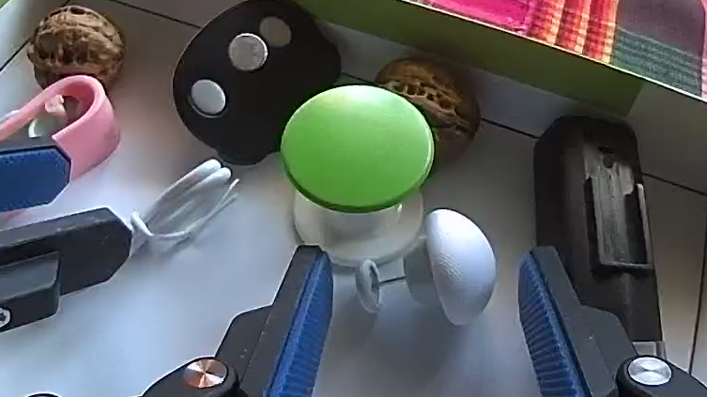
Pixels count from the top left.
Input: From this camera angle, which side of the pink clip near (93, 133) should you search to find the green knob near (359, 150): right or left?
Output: right
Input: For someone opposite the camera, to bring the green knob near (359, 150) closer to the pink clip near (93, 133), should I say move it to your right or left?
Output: right
